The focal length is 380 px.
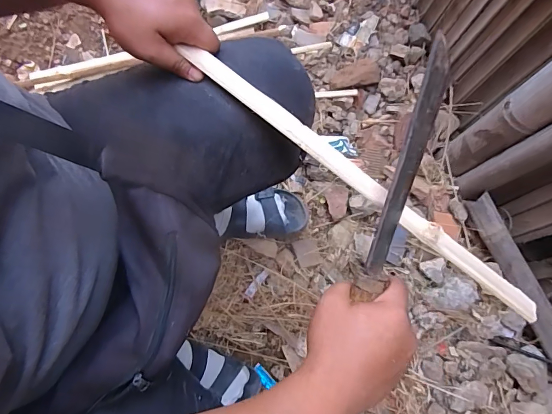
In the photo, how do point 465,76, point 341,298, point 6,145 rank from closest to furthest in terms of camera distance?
point 6,145
point 341,298
point 465,76

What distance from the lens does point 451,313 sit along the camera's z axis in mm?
723

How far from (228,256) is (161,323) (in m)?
0.373

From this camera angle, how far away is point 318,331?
32.9 cm

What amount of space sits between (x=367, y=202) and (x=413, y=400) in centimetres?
36.1

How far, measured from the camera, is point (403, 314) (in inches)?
13.18

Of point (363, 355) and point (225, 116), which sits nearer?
point (363, 355)

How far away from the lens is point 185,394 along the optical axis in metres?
0.388

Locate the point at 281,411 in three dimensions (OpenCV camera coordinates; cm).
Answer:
(0.3, 15.5, 28.9)

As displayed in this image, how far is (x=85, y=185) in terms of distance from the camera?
347 mm

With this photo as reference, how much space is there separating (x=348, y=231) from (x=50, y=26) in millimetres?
835

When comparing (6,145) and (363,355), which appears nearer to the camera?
(6,145)

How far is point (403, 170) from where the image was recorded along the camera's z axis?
346 mm

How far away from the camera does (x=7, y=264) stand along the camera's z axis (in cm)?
26.2

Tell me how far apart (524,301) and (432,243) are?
0.317ft

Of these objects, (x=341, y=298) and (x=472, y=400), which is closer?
(x=341, y=298)

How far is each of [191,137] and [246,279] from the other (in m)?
0.388

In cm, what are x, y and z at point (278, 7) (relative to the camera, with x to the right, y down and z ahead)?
(0.4, -45.6, 87.1)

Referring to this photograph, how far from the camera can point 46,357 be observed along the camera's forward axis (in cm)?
29.8

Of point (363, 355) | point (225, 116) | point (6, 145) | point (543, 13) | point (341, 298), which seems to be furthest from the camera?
point (543, 13)

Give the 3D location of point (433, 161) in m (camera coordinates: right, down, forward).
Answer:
(0.318, -0.093, 0.796)

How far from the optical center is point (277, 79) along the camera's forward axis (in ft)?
1.306

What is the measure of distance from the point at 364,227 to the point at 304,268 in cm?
16.5
